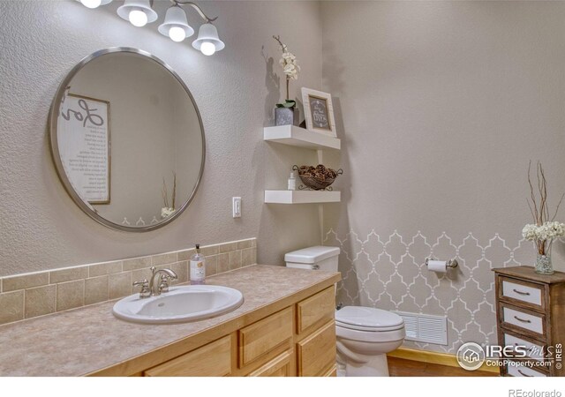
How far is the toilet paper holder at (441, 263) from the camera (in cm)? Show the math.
Edge pixels: (425, 264), (458, 264)
Actual span ~ 22.1 cm
Apparent span = 458 - 425 = 33 px
Focal length ~ 370 px
Depth = focal length * actual span / apparent span = 370 * 22.1 / 33 = 247.8 cm
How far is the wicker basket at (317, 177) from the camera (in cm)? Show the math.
Edge pixels: (292, 170), (343, 170)
Actual span ~ 33.8 cm
Apparent span = 343 - 292 = 51 px
Depth = focal length * actual span / apparent span = 370 * 33.8 / 51 = 245.2 cm
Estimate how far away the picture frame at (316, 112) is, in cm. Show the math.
Edge pixels: (301, 88), (336, 137)
Actual span ~ 42.7 cm
Apparent span = sqrt((336 - 301)**2 + (137 - 88)**2) = 60 px
Depth = focal length * actual span / apparent span = 370 * 42.7 / 60 = 263.3 cm
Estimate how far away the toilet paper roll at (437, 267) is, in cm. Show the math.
Edge pixels: (426, 265), (446, 266)
Actual span ~ 13.7 cm
Apparent span = sqrt((446 - 426)**2 + (266 - 265)**2) = 20 px
Depth = focal length * actual span / apparent span = 370 * 13.7 / 20 = 253.4 cm
